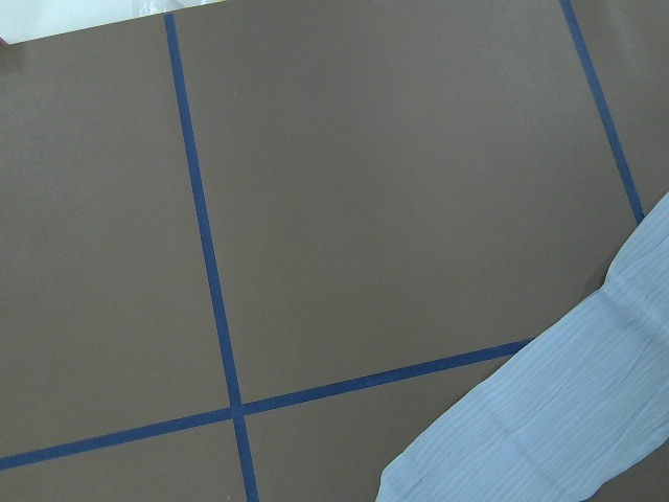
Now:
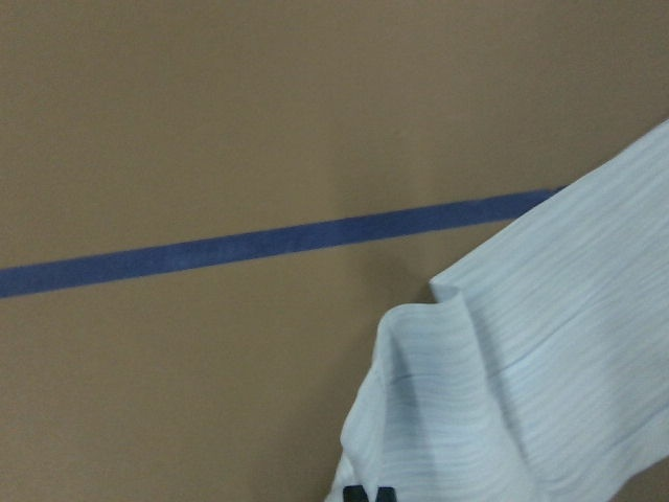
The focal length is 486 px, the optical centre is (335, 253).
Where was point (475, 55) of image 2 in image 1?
[484, 285]
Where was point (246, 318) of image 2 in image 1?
[399, 406]
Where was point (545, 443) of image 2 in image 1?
[549, 463]
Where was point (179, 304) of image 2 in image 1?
[371, 401]
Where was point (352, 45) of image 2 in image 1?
[432, 288]
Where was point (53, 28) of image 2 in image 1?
[320, 296]
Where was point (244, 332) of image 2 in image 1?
[399, 412]
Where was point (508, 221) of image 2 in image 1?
[511, 354]
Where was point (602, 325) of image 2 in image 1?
[568, 401]
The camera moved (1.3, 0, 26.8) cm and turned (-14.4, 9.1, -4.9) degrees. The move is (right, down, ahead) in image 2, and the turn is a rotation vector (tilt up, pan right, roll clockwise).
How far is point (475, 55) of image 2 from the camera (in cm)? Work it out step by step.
In image 1: (484, 285)
Lens distortion: small
With the camera's turn undone = (484, 285) rotated by (14.4, -9.1, 4.9) degrees = (406, 172)
Parallax in y = 172 - 55 = 117 px
Pixels from centre = 172 - 253 = -81 px
Depth = (focal length * move down - pixels from centre * move ahead) / parallax = (486 * 0 - (-81) * 26.8) / 117 = (0 - (-2170.8)) / 117 = 2170.8 / 117 = 18.6 cm
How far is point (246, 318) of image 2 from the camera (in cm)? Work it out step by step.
In image 1: (399, 406)
Lens distortion: small
With the camera's turn undone = (399, 406) rotated by (14.4, -9.1, 4.9) degrees = (312, 280)
Parallax in x = 312 - 246 = 66 px
Pixels from centre = 312 - 335 = -23 px
Depth = (focal length * move right - pixels from centre * move ahead) / parallax = (486 * 1.3 - (-23) * 26.8) / 66 = (631.8 - (-616.4)) / 66 = 1248.2 / 66 = 18.9 cm
